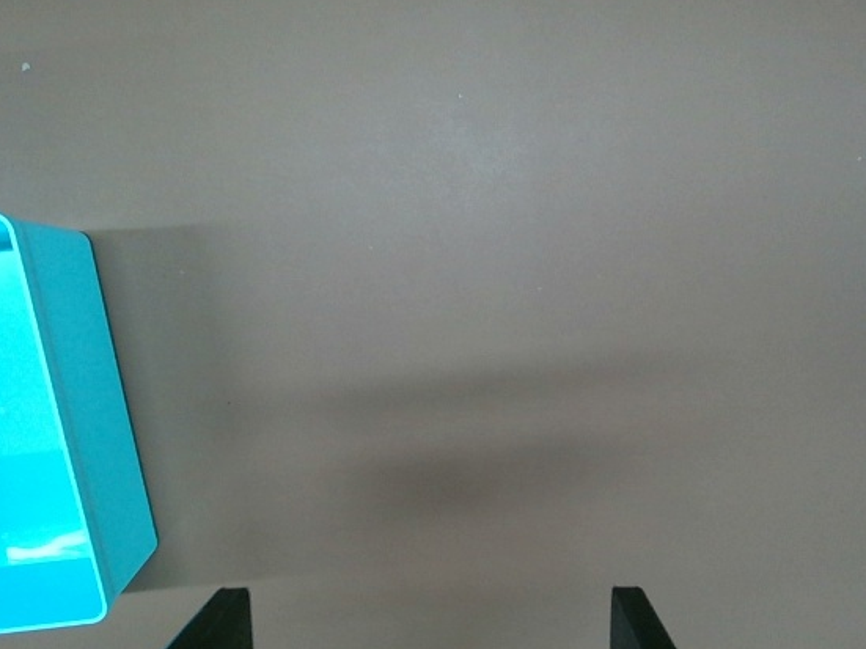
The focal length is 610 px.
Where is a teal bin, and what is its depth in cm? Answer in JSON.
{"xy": [60, 533], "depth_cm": 57.8}
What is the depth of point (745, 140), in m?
0.508
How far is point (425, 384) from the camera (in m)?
0.549
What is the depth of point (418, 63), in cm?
49.6
